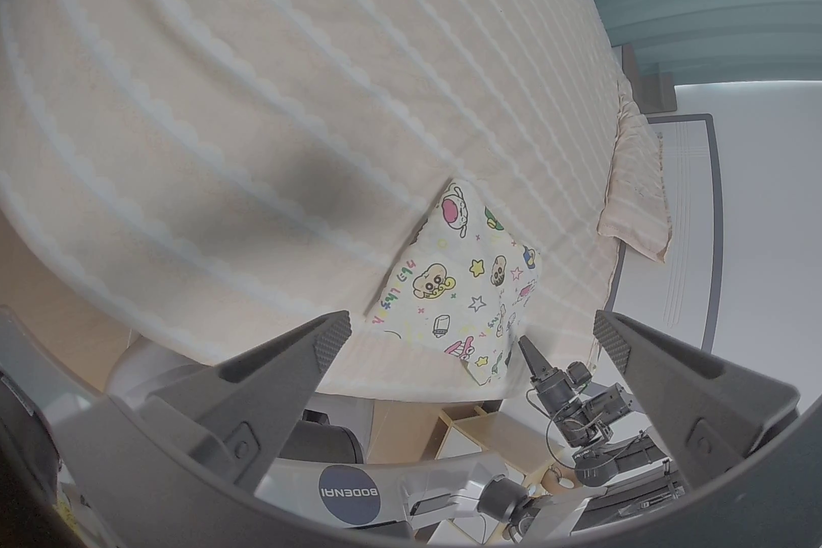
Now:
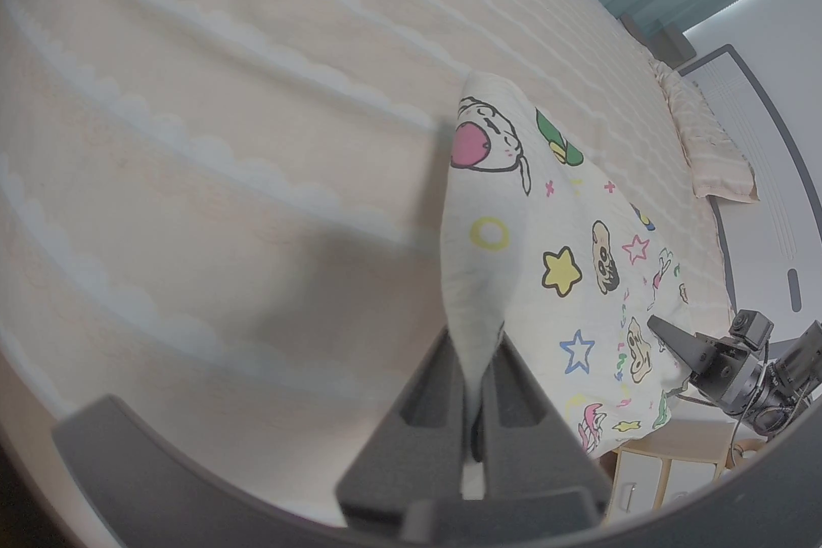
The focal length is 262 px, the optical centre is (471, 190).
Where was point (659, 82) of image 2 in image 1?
[619, 118]
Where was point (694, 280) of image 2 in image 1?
[545, 303]
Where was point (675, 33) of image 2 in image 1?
[666, 83]
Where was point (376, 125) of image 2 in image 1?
[238, 92]
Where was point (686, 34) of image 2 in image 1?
[677, 88]
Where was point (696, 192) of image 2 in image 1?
[600, 229]
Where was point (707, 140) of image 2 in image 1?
[636, 189]
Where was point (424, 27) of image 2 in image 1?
[320, 13]
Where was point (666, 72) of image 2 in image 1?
[631, 112]
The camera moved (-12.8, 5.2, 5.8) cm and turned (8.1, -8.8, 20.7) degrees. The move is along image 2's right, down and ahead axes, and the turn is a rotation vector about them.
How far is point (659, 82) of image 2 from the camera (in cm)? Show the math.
In image 1: (619, 118)
Lens distortion: too large to triangulate
Depth by eye ≈ 90.9 cm
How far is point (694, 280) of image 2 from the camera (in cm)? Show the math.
In image 1: (545, 303)
Lens distortion: too large to triangulate
Depth by eye ≈ 43.5 cm
